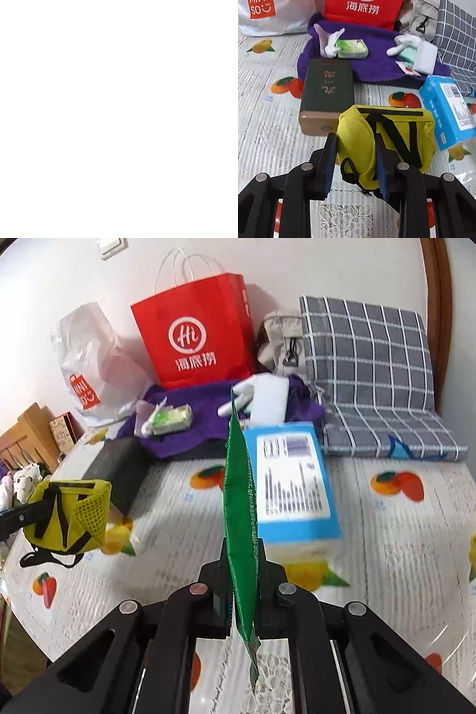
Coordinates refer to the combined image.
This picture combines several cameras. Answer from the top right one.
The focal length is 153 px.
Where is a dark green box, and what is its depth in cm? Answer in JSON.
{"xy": [327, 95], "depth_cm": 21.9}
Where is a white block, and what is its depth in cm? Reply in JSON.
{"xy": [425, 55], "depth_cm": 34.3}
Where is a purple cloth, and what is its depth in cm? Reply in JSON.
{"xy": [372, 65], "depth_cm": 36.4}
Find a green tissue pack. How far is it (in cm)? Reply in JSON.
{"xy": [352, 48], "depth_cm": 35.5}
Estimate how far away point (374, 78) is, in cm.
30.8
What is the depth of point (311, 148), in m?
0.23
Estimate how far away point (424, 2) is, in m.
0.38
